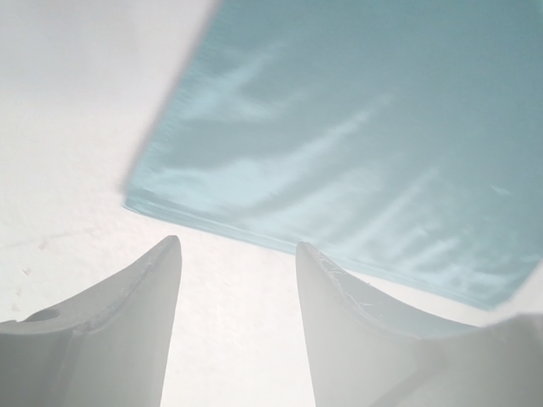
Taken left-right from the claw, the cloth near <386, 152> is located 101mm to the right.
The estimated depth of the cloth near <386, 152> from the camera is 245mm.
